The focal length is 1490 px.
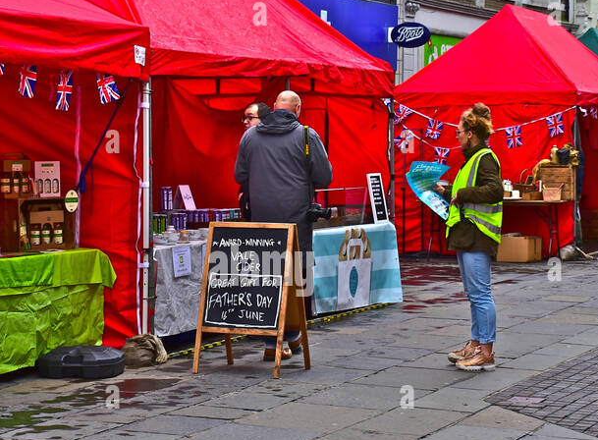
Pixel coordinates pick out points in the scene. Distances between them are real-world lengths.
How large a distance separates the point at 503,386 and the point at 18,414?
3.74 m

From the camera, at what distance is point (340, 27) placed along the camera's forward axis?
82.5 ft

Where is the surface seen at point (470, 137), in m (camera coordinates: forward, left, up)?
(12.03, -1.37, 0.66)

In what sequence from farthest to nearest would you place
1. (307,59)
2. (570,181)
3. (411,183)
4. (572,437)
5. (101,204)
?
(570,181) → (411,183) → (307,59) → (101,204) → (572,437)

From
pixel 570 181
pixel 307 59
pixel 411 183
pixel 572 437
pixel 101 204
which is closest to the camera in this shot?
pixel 572 437

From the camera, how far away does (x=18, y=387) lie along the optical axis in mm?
11126

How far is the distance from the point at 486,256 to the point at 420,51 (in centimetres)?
1779

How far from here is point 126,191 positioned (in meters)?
12.4

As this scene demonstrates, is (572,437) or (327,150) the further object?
(327,150)

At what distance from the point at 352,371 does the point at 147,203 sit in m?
2.19

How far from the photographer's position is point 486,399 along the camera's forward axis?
10.8m

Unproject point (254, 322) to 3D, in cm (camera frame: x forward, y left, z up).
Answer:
(1178, 35, -81)

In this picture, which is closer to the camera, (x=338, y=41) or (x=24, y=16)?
(x=24, y=16)

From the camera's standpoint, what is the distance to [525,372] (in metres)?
12.1

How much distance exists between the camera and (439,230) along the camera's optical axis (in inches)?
947

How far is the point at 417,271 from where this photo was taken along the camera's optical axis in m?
21.2

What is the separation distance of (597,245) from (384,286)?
10.6 m

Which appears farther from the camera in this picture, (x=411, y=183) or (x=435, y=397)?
(x=411, y=183)

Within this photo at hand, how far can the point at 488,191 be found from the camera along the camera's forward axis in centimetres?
1168

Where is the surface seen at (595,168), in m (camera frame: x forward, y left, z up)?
(26.27, -5.17, 0.89)

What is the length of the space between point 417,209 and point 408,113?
1.68 m

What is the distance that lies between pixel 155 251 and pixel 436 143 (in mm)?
11464

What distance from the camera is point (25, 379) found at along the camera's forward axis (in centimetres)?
1150
